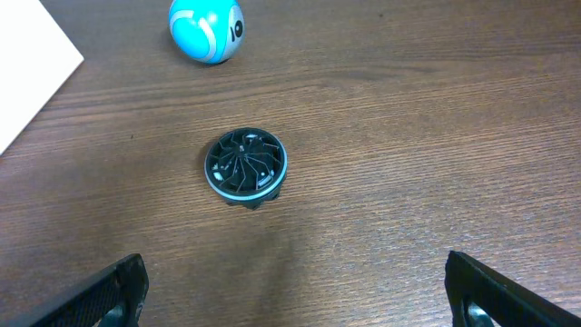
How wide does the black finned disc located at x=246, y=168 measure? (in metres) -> Around 0.053 m.
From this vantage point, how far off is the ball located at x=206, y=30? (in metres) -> Around 0.222 m.
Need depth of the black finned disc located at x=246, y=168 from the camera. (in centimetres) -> Around 18.4 cm.
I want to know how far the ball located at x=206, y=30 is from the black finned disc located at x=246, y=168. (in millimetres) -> Around 116 mm.
